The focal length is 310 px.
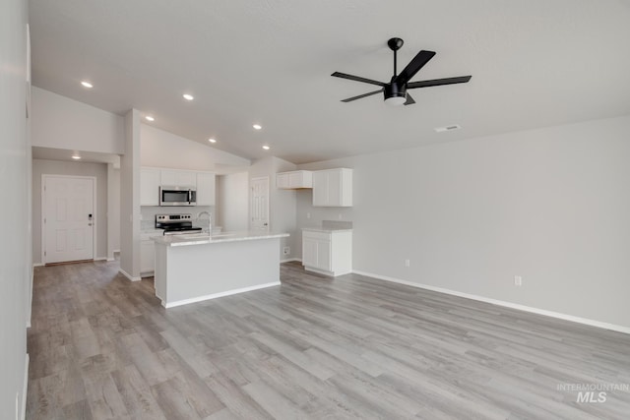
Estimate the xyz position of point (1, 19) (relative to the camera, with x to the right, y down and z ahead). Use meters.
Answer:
(-1.05, -0.64, 1.06)

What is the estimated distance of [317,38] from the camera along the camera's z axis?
9.66 feet

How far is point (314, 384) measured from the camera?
2.53 metres

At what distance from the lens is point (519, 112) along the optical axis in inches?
150

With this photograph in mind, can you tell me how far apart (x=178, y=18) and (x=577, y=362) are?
486 centimetres

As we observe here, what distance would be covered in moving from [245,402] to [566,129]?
4679 millimetres

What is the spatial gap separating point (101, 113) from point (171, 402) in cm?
563

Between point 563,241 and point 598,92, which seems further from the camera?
point 563,241

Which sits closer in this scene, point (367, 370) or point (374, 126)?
point (367, 370)

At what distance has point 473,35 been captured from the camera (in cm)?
265

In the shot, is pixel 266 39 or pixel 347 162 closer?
pixel 266 39

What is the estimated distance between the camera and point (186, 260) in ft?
14.6

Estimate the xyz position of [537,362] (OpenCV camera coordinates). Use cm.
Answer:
(205, 140, 289)

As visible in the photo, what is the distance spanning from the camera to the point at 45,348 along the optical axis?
3086mm

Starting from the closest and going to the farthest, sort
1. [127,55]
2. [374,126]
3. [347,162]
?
[127,55]
[374,126]
[347,162]

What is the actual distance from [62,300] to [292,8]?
4993 mm

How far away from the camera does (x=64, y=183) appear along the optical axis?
724 centimetres

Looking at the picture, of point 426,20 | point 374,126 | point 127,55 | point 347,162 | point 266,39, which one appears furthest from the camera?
point 347,162

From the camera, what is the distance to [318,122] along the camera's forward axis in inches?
197

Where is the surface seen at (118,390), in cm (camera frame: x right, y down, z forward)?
(-150, 139, 241)

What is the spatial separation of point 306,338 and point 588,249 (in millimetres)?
3540

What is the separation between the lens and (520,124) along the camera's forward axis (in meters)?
4.09

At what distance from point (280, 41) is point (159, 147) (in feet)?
15.6
